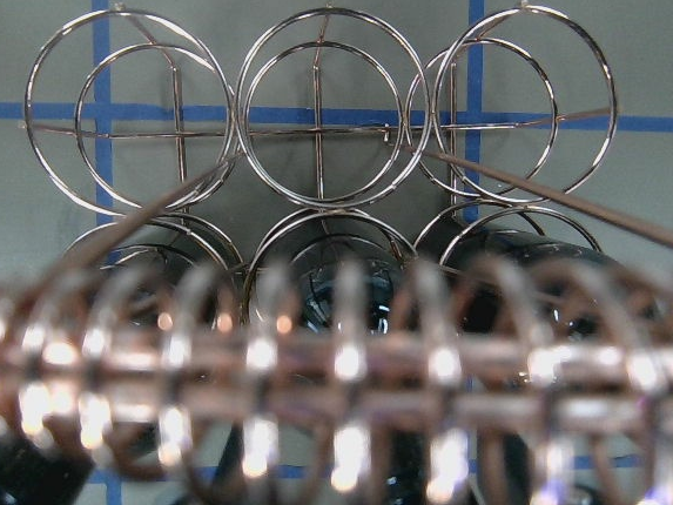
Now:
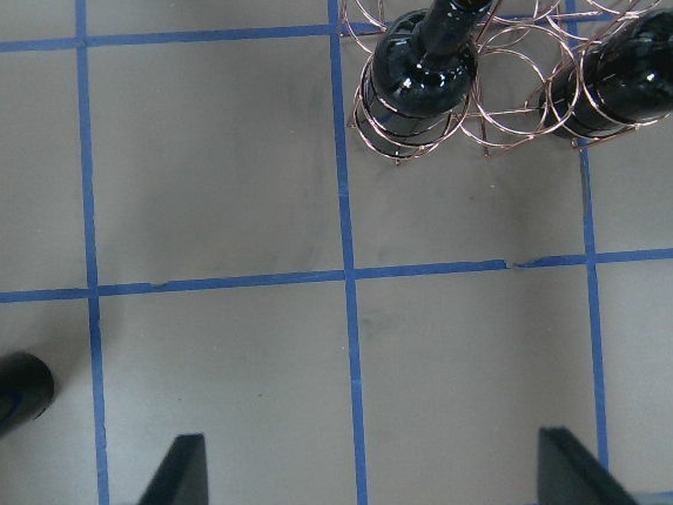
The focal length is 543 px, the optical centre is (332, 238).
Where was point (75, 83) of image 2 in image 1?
out of view
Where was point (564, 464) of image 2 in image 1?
on the gripper
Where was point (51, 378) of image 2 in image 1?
out of view
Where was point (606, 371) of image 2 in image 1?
out of view
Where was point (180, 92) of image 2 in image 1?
out of view
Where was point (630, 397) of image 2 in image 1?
out of view
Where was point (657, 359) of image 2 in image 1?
out of view
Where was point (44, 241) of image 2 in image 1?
out of view
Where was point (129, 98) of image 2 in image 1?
out of view
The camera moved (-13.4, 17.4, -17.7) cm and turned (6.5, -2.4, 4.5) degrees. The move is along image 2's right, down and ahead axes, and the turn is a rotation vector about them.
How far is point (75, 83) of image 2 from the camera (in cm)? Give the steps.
Match in image 1: out of view, so can't triangulate
Depth by eye: about 51.6 cm
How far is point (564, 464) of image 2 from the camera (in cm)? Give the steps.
Match in image 1: it moves with the camera, so can't triangulate
Depth by eye: about 12.9 cm
